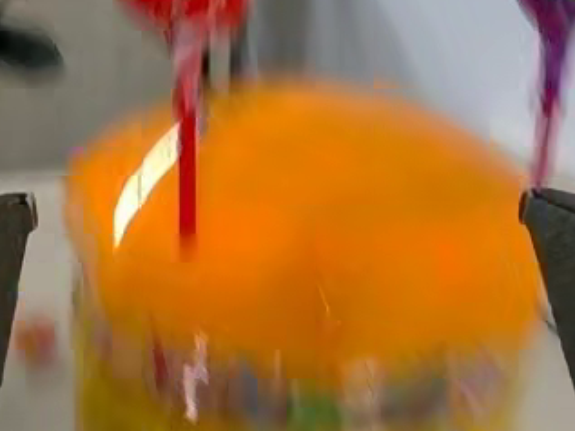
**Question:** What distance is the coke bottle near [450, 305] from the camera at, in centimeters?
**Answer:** Not in the image

**Question:** Find the jar. Give the pixel, then the depth in centimeters.
**Answer:** [302, 337], 16.3 cm

